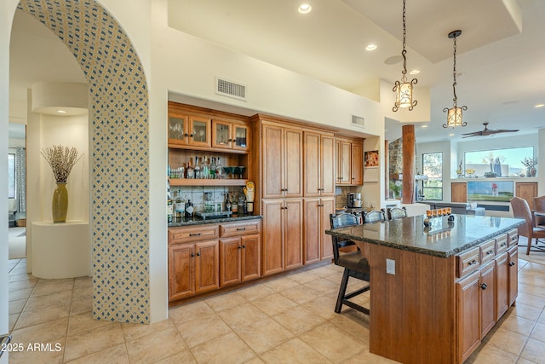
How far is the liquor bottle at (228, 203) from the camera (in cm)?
374.6
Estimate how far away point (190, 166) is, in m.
3.398
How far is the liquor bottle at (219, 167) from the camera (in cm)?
365.4
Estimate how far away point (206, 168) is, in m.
3.557
